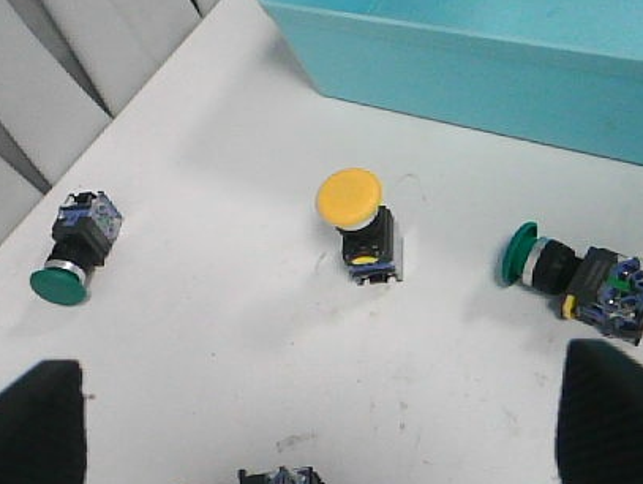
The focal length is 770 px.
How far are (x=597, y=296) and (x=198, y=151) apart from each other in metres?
0.316

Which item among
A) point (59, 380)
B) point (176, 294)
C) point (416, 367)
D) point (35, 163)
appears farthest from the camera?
point (35, 163)

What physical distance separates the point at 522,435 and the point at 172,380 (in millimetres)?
209

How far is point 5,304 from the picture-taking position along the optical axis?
55.8 cm

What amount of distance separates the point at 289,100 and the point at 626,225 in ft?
0.857

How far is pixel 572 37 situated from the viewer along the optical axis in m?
0.517

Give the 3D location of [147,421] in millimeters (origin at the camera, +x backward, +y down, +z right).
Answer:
(-473, 105, -102)

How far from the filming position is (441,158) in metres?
0.504

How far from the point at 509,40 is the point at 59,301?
336mm

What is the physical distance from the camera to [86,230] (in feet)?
1.727

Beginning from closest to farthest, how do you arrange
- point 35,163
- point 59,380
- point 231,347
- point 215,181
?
point 59,380
point 231,347
point 215,181
point 35,163

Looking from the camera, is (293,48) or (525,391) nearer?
(525,391)

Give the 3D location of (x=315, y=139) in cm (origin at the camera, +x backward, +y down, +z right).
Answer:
(-54.9, -7.3, -0.5)

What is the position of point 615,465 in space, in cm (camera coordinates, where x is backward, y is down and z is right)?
(-9.4, 2.6, 3.5)

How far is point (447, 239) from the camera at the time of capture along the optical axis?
0.470m

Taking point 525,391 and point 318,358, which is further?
point 318,358

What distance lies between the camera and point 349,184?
1.381 feet

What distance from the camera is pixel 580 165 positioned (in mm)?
466

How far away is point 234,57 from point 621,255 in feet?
1.169

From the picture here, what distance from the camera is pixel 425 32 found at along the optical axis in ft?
1.422

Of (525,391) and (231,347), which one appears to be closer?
(525,391)

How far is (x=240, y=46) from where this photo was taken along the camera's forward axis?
0.628 meters

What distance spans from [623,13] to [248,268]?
0.306 metres
